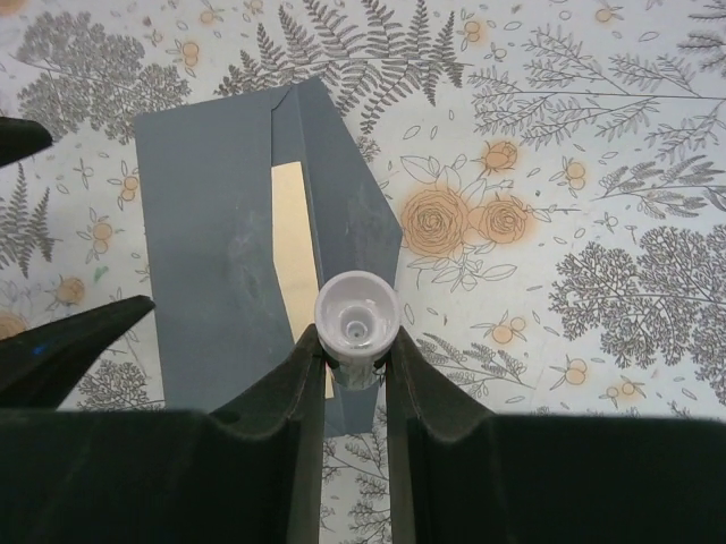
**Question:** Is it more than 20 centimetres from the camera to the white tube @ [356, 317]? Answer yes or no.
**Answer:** No

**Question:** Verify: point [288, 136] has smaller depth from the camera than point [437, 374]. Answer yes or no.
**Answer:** No

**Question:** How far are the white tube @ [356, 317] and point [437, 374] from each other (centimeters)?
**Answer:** 2.2

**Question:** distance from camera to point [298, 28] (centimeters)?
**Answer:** 28.5

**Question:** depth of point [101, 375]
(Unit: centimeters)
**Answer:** 28.1

